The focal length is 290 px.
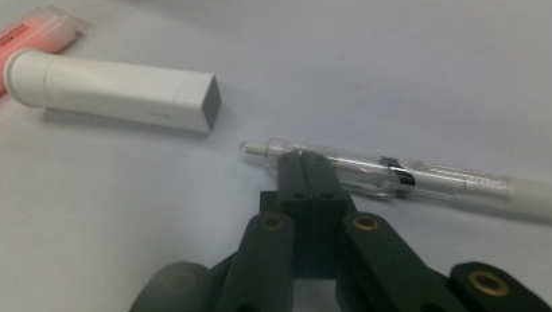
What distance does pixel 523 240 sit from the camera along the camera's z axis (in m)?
0.10

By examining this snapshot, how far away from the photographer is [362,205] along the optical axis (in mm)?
96

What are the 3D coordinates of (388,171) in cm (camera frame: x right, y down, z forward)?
(4.1, 0.6, 10.8)

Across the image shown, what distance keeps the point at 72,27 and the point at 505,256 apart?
0.23 metres

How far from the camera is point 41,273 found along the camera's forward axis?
0.341ft

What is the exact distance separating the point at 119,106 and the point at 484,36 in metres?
0.18

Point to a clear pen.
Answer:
(408, 179)

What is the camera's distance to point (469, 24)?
0.507ft

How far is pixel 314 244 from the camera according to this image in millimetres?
75

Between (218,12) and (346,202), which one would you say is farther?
(218,12)

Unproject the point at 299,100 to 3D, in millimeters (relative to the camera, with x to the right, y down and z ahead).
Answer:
(11, -26, 136)

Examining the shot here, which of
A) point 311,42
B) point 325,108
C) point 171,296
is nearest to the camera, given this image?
point 171,296

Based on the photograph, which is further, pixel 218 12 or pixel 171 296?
pixel 218 12

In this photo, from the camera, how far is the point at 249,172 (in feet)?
0.39

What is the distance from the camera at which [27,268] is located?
0.10m

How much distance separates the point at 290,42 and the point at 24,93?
4.88 inches

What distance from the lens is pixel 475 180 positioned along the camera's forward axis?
0.11 meters
